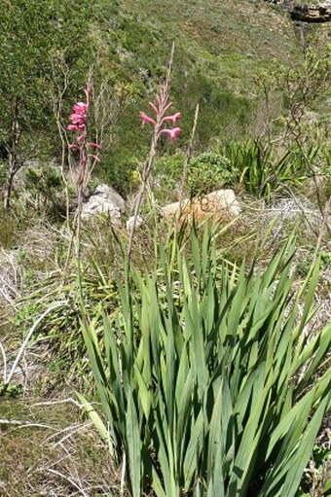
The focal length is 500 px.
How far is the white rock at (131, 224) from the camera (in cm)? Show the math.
Edges: (126, 222), (142, 222)
True span ≈ 13.3 cm
Apparent span = 142 − 126 = 16 px
Distance from the camera = focal length × true span / apparent span = 500 × 13.3 / 16 = 415.6 cm
